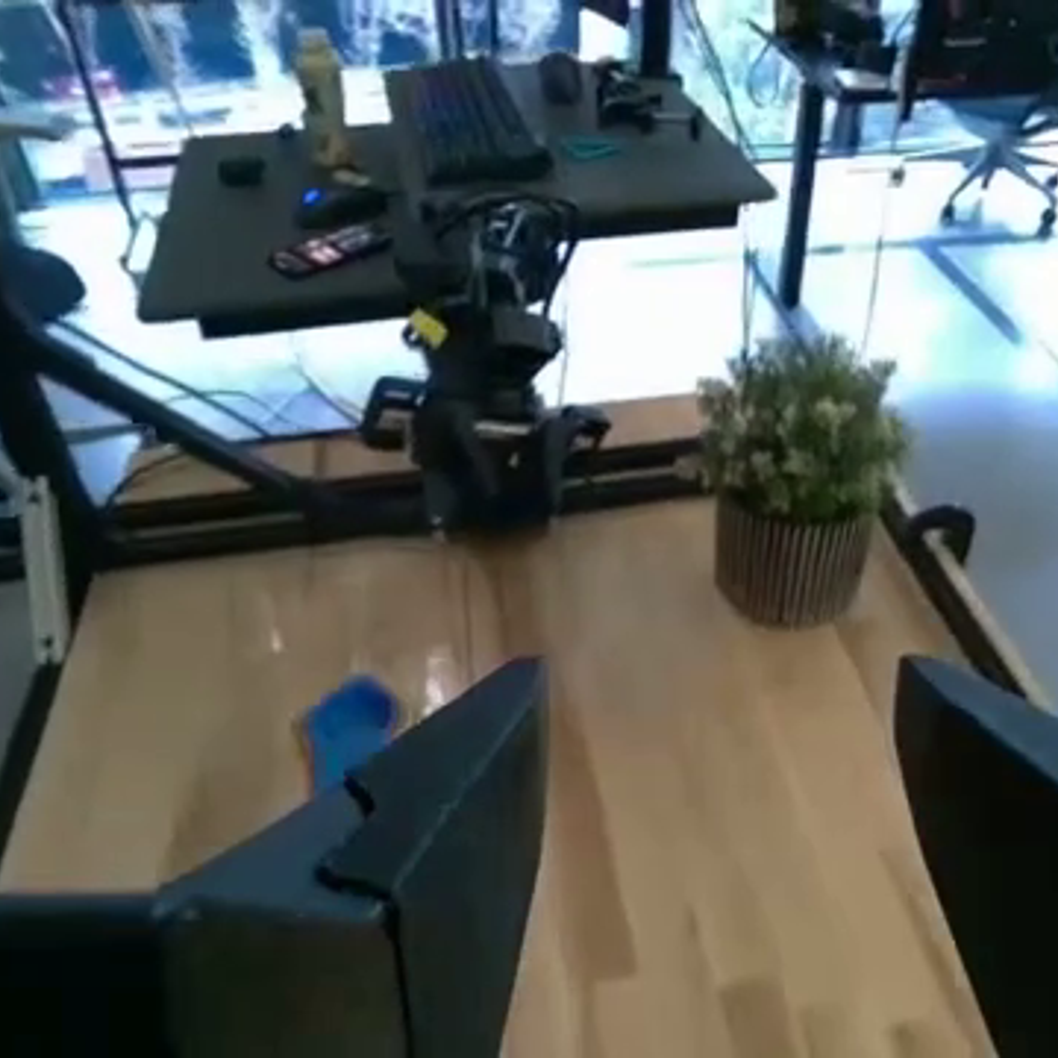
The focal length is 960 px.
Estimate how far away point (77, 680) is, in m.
0.760
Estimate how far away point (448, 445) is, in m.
0.660
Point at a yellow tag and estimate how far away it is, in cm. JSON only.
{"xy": [427, 324], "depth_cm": 72.1}
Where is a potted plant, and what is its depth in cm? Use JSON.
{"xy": [806, 430], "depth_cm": 69.2}
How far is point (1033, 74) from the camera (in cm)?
242.6
